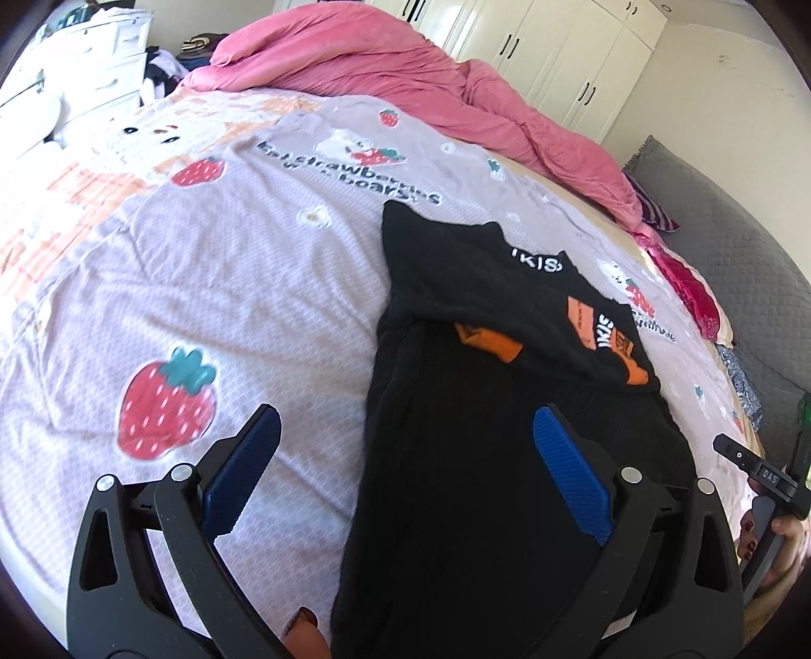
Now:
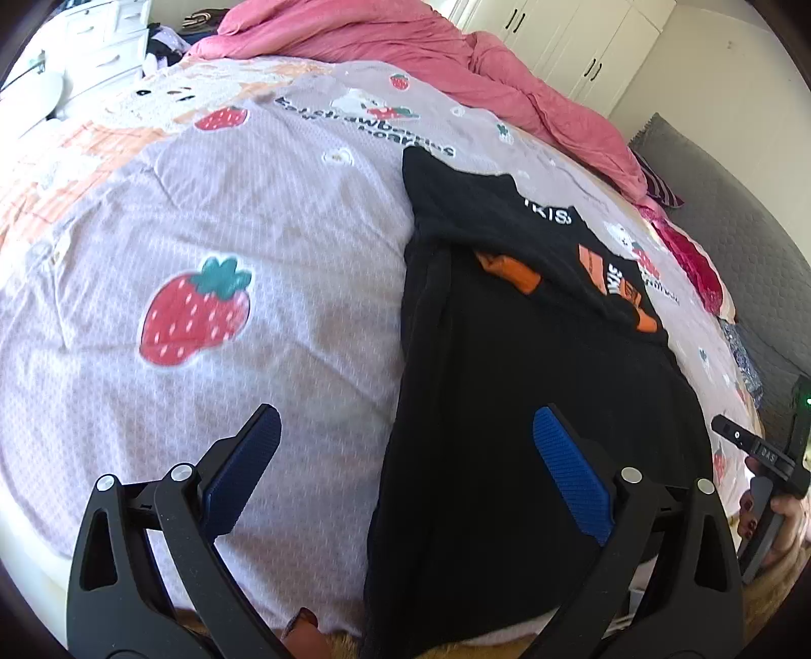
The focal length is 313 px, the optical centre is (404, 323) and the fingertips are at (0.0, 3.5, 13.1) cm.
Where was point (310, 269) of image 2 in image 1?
[275, 361]
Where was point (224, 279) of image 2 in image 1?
[191, 372]
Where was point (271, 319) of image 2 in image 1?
[237, 417]
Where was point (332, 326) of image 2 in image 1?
[294, 426]
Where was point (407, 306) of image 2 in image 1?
[372, 400]
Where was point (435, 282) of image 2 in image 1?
[402, 372]
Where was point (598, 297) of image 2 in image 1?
[585, 358]
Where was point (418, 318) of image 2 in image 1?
[379, 420]
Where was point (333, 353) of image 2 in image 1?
[295, 455]
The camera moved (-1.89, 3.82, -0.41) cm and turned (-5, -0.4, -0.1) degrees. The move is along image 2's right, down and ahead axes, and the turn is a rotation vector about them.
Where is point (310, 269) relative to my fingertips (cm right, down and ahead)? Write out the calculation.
Match in image 1: (275, 361)
Lens distortion: too large to triangulate
Depth by eye: about 17.3 cm
Right of the camera: about -5.4 cm
Down from the camera: about -3.1 cm
Offset = (right, down, depth) - fingertips = (-5.4, -3.1, 17.3) - (0.0, 3.5, 13.1) = (-5.4, -6.6, 4.2) cm
Between the fingers? no
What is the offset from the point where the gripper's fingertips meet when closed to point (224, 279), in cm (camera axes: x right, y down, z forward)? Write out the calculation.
Match in image 1: (191, 372)
Lens distortion: too large to triangulate
Depth by eye: about 14.9 cm
Right of the camera: about -9.8 cm
Down from the camera: about -2.4 cm
Offset = (right, down, depth) - fingertips = (-9.8, -2.4, 14.9) - (0.0, 3.5, 13.1) = (-9.8, -5.9, 1.8) cm
Between the fingers? no
